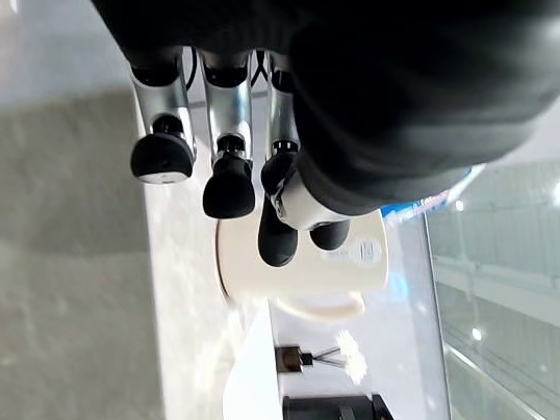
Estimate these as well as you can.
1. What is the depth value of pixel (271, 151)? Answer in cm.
13.5 cm
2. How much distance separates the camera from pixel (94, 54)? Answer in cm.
16.7 cm
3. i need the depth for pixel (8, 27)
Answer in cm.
18.5 cm
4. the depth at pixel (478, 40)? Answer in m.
0.041 m
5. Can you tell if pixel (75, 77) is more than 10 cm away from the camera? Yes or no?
yes
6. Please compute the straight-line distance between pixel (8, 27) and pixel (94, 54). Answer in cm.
6.6 cm
